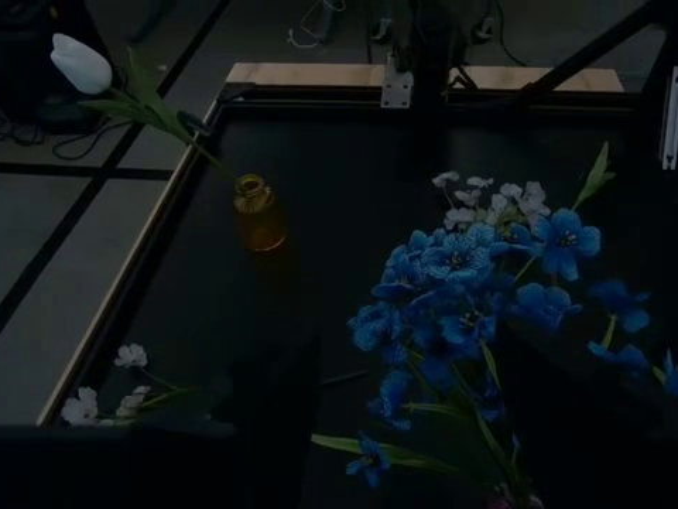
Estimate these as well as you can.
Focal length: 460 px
Who is nearer to the camera, the point at <218, 351> or the point at <480, 311>? Use a full sentence.
Between the point at <218, 351> and the point at <480, 311>, the lens is nearest to the point at <480, 311>.
does the camera sit more than 500 mm from the point at <449, 243>
Return a boolean.
false
i need the depth for the point at <21, 325>
Use a full sentence.
From the lens, the point at <21, 325> is about 1616 mm away.
Less than 5000 mm from the camera: is that where the point at <161, 135> is? Return a boolean.
true
